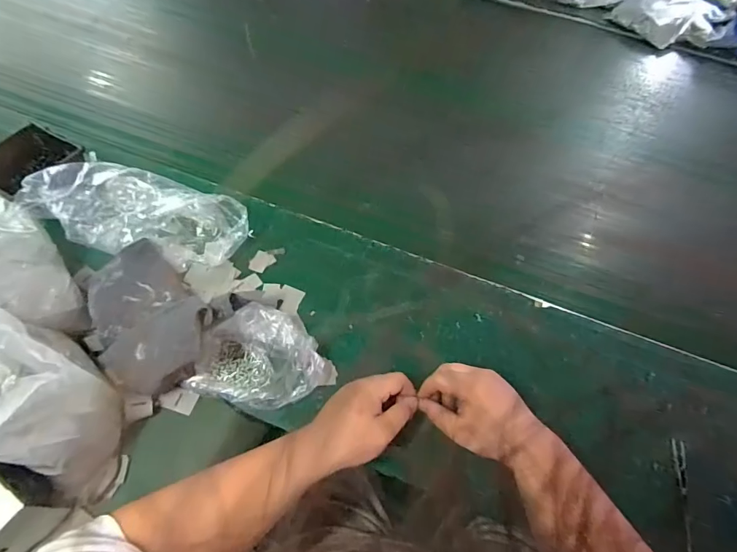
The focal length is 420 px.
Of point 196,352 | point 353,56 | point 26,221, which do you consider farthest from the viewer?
point 353,56

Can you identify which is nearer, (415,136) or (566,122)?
(566,122)

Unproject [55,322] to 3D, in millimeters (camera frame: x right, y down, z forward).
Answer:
(-359, 54, 501)

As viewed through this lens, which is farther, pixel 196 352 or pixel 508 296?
pixel 508 296

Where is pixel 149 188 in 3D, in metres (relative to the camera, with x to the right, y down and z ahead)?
(-0.303, -0.122, 0.601)

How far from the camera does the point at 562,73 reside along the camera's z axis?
118.0 centimetres

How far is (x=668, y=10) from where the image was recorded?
1025 millimetres

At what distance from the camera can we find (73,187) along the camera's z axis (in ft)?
1.83

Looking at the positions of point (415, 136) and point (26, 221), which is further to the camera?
point (415, 136)

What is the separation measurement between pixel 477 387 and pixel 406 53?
116.6cm

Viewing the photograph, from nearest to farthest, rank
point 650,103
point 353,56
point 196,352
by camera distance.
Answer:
point 196,352, point 650,103, point 353,56

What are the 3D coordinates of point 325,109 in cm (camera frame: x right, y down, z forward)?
(-13.8, -55.0, 139.5)

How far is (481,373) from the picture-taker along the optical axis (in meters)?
0.47

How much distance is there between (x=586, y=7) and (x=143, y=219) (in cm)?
116.8

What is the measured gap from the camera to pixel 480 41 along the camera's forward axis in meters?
1.23

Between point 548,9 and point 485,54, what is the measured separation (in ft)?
0.66

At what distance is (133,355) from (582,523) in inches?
19.71

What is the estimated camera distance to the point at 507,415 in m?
0.45

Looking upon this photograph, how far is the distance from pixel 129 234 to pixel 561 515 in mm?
588

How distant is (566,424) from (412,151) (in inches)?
43.15

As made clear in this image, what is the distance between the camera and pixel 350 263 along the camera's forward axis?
2.003 ft

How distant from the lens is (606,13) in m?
1.04

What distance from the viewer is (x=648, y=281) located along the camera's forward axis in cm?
125.8
